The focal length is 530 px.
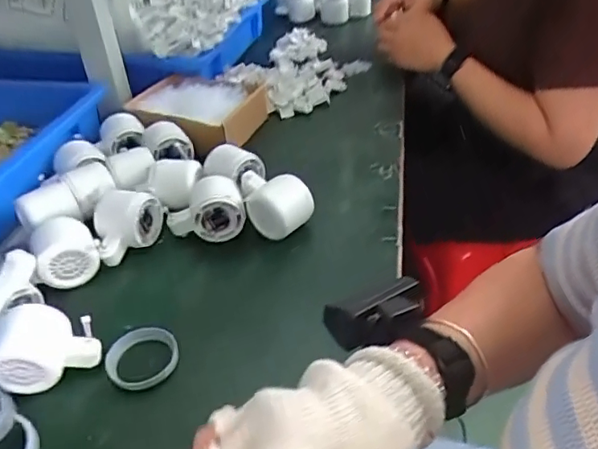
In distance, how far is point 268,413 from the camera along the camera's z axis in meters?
0.287

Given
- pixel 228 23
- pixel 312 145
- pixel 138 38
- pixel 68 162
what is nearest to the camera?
pixel 68 162

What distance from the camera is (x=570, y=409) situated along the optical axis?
251 mm

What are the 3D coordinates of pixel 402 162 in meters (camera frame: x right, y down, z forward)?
(0.142, -0.086, 0.729)

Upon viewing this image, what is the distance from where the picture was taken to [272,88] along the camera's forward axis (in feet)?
3.074

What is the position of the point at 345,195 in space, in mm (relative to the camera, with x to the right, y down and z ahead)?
(60, -38, 688)

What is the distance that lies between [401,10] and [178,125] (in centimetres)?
60.0

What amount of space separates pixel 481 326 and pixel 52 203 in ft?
1.506

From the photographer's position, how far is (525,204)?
1.008 metres

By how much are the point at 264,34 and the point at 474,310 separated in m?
1.134

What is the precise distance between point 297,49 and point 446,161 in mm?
491

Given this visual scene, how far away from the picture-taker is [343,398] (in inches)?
11.15

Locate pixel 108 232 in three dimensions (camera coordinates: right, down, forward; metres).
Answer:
(-0.204, 0.009, 0.569)

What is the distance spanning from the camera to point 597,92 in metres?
0.794

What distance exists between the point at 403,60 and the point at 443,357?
0.864 metres

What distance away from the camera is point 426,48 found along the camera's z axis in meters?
1.099

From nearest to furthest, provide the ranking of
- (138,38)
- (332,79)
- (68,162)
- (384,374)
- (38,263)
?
(384,374)
(38,263)
(68,162)
(138,38)
(332,79)

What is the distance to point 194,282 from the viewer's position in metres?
0.575

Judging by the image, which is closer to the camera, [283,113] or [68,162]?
[68,162]

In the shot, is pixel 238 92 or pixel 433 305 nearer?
pixel 238 92

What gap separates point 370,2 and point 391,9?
0.468m

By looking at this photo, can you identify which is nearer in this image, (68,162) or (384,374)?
(384,374)

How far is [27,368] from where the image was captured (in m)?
0.425
